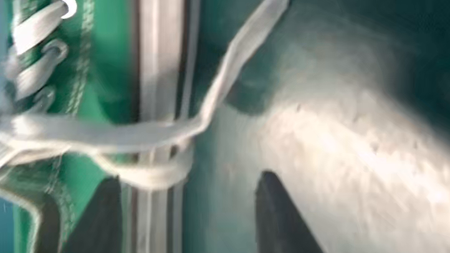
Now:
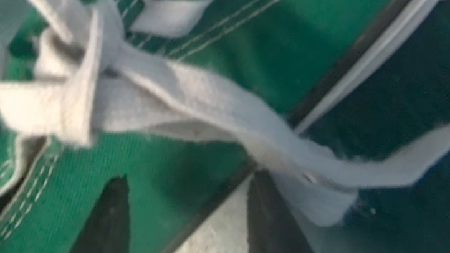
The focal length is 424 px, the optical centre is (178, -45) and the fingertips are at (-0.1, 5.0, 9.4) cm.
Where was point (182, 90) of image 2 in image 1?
[16, 134]
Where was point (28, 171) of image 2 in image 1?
[47, 202]
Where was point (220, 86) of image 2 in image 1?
[35, 122]
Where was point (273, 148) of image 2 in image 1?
[74, 146]
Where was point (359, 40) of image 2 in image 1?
[130, 28]
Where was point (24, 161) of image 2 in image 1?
[37, 209]
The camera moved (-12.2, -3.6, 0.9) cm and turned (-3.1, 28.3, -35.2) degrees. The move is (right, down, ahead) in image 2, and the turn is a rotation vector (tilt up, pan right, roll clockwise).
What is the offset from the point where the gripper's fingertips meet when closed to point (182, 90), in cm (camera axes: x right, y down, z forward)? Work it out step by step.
In image 1: (16, 134)
Lens distortion: small
With the camera's turn undone = (16, 134) rotated by (3.1, -28.3, 35.2) degrees = (-417, -79)
Disparity in x = -417 - 182 = -599 px
Pixels from centre = -417 - 178 = -595 px
Depth = (focal length * move right - pixels from centre * move ahead) / disparity = (424 * (-12.2) - (-595) * 0.9) / (-599) = (-5172.8 - (-535.5)) / (-599) = -4637.3 / (-599) = 7.7 cm
Right of the camera ~ 0.1 cm
Down from the camera ~ 2.3 cm
From the fingertips = (right, down, depth) - fingertips = (0.1, 2.3, 7.7) - (-0.1, 5.0, 9.4) = (0.2, -2.7, -1.7) cm
Between the fingers? no
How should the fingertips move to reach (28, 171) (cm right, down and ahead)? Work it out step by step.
In image 1: (47, 202)
Lens distortion: small
With the camera's turn undone = (47, 202) rotated by (3.1, -28.3, 35.2) degrees = (-426, 28)
Disparity in x = -426 - 28 = -454 px
Pixels from centre = -426 - 178 = -604 px
Depth = (focal length * move right - pixels from centre * move ahead) / disparity = (424 * (-12.2) - (-604) * 0.9) / (-454) = (-5172.8 - (-543.6)) / (-454) = -4629.2 / (-454) = 10.2 cm
Right of the camera ~ -3.6 cm
Down from the camera ~ 4.9 cm
From the fingertips = (right, down, depth) - fingertips = (-3.6, 4.9, 10.2) - (-0.1, 5.0, 9.4) = (-3.5, -0.1, 0.8) cm
Between the fingers? maybe
